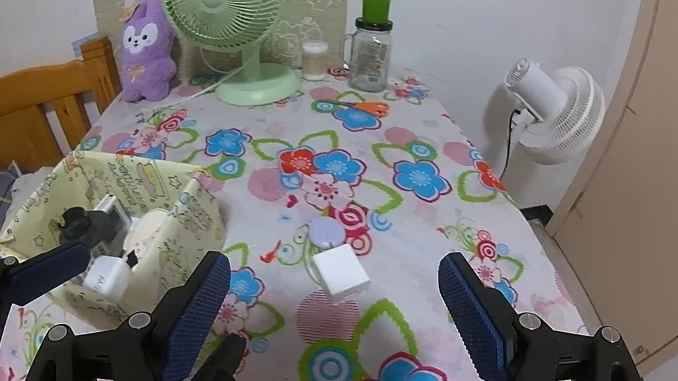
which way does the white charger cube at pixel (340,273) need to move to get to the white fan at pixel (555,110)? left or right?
right
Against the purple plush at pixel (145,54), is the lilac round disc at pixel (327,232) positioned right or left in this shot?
right
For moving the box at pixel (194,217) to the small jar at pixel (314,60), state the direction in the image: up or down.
up
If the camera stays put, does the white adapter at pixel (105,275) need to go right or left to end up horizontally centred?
right
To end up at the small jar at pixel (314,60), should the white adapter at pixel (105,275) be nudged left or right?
right
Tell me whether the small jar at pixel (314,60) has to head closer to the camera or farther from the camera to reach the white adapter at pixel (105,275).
closer
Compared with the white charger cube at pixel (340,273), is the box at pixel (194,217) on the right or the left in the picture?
left
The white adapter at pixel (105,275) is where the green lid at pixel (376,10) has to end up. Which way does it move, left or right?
left
